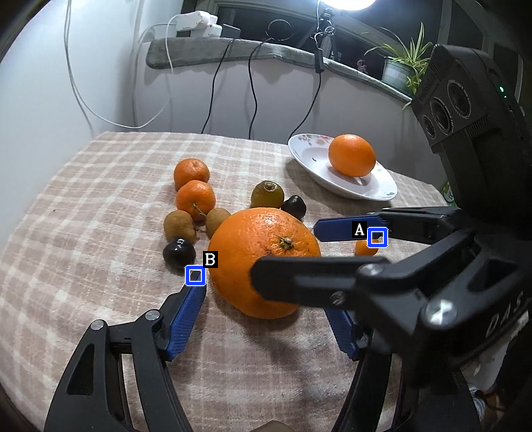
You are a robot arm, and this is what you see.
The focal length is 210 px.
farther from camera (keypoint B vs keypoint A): keypoint A
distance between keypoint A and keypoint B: 128 mm
